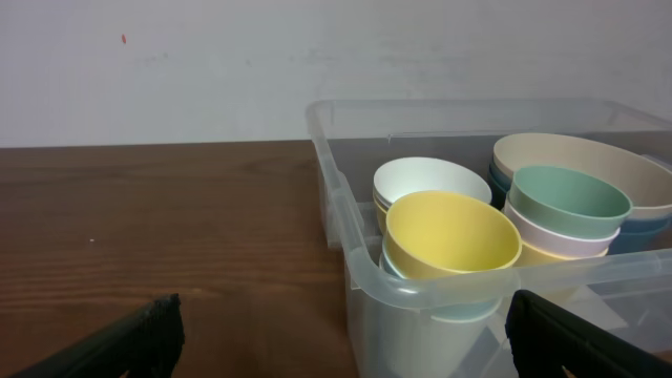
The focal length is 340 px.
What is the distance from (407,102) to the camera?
385mm

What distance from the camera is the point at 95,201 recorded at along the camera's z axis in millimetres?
430

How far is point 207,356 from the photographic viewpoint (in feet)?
0.846

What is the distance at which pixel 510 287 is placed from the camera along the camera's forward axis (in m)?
0.155

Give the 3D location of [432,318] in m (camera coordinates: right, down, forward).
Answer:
(0.047, 0.065, 0.171)

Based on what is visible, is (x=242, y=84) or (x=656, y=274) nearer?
(x=656, y=274)

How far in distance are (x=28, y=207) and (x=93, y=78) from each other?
0.219 metres

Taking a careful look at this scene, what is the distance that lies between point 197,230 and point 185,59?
29.0 centimetres

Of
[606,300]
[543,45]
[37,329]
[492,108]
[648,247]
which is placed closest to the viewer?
[606,300]

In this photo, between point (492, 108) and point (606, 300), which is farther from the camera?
point (492, 108)

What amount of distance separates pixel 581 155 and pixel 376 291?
14.62 inches

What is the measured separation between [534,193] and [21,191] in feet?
1.966

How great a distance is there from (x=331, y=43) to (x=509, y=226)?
0.437 metres

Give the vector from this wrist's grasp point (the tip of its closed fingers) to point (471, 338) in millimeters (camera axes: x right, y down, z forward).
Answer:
(75, 49, 93)

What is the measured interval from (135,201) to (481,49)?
577mm

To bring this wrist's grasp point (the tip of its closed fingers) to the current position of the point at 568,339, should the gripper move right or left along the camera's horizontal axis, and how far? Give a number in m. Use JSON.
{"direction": "right", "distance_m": 0.046}

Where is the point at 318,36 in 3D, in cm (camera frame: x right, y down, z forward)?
(-3.1, -23.9, 52.8)

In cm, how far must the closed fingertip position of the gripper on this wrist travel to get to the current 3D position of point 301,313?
21.6

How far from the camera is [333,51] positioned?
1.780ft

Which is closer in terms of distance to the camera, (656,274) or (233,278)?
(656,274)

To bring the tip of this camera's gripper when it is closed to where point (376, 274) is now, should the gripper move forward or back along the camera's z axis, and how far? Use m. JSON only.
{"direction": "forward", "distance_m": 0.061}

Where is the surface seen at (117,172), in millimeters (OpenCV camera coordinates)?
(-324, -25, 495)

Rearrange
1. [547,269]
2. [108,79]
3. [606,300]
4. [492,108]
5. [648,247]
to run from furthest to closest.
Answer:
[108,79] → [492,108] → [648,247] → [606,300] → [547,269]

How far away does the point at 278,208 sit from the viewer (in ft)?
1.416

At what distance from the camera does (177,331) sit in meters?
0.093

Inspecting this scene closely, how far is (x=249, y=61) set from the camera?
1.752ft

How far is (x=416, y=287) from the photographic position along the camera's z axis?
0.149 meters
